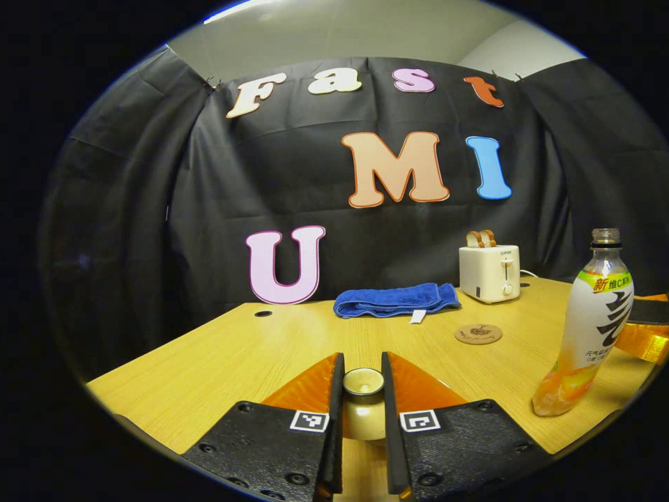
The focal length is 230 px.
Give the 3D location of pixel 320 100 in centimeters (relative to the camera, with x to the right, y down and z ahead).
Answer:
(-8.8, -72.1, 74.7)

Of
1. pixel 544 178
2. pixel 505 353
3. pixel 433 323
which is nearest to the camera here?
pixel 505 353

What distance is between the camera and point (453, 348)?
290mm

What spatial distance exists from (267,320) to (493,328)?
540 millimetres

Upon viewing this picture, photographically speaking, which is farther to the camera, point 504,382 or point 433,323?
point 433,323

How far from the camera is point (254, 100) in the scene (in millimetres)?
806

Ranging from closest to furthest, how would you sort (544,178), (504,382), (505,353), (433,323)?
(504,382), (505,353), (433,323), (544,178)

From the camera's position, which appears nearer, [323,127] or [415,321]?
[415,321]

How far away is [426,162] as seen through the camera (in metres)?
0.712

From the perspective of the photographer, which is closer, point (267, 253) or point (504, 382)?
point (504, 382)

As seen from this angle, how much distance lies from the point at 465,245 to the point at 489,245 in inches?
6.64

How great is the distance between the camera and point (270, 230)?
31.21 inches

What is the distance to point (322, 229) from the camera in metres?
0.766

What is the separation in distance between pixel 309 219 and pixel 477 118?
2.945ft

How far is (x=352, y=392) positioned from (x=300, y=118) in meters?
0.976

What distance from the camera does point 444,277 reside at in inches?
27.50

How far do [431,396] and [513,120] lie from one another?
4.129 ft

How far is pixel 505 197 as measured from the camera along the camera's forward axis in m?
0.654

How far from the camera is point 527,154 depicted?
61.2 cm

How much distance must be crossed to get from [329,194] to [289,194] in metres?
0.146

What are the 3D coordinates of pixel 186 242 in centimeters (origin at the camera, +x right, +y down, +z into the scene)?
(-59.2, -3.8, 74.7)

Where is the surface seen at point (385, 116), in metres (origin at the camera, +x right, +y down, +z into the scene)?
(0.183, -0.611, 0.725)

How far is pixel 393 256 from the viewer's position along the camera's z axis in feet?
2.450
